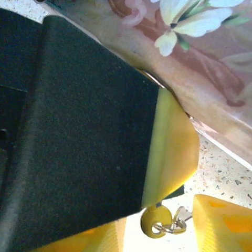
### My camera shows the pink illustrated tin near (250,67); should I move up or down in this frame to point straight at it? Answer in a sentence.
From the wrist cam's viewpoint, getting the tool on the pink illustrated tin near (250,67) means going up.

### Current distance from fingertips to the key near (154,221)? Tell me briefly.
Distance from the fingertips to the key near (154,221): 10 mm.

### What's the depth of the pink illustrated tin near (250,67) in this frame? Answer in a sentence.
From the lens, the pink illustrated tin near (250,67) is about 54 mm away.

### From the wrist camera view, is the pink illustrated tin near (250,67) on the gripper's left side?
no

